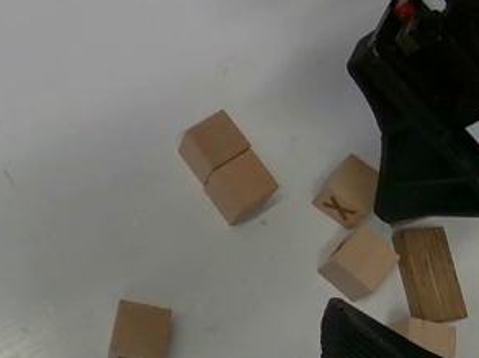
<question>What does the cube at (362, 262) measure across?
[A] 2.3 cm
[B] 4.0 cm</question>
<answer>[B]</answer>
<question>Estimate the distance between the camera and the cube at (362, 262).
[A] 82.6 cm
[B] 17.2 cm
[C] 37.7 cm</question>
<answer>[C]</answer>
